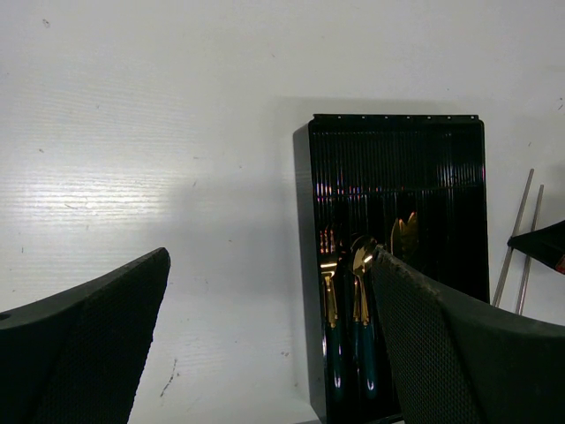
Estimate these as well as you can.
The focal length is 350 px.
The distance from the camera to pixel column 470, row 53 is 44.7 centimeters.
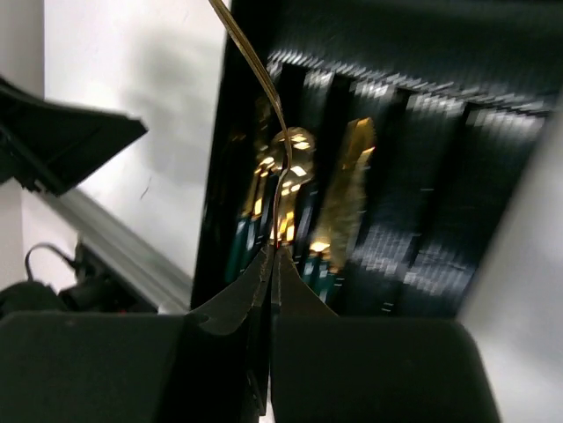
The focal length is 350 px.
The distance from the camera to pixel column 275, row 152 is 29.0 centimeters.
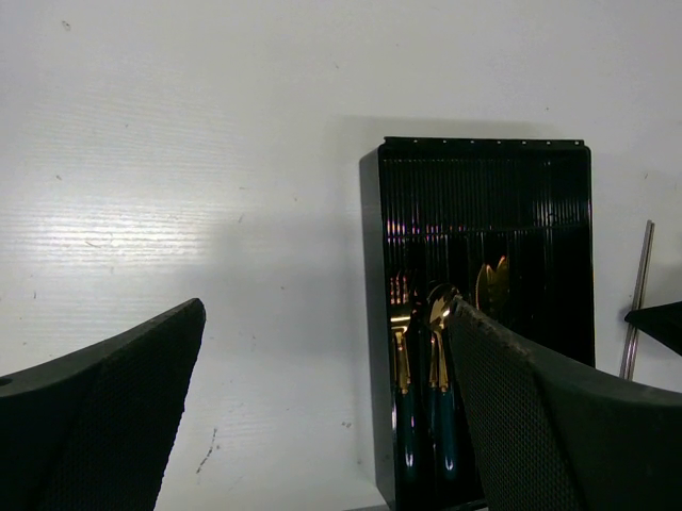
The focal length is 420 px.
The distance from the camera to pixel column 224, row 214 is 35.2 centimeters.
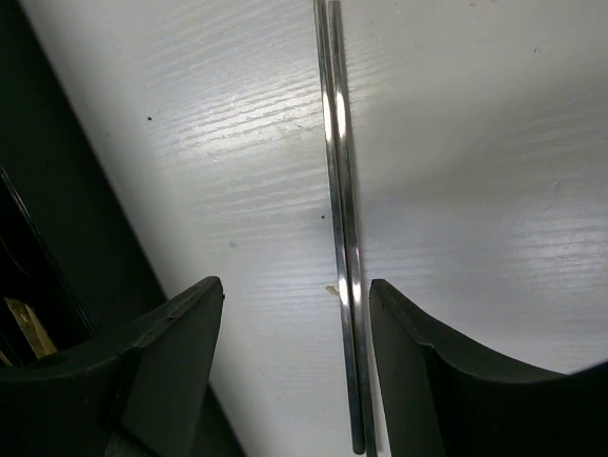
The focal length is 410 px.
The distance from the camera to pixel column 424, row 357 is 7.7 centimeters.
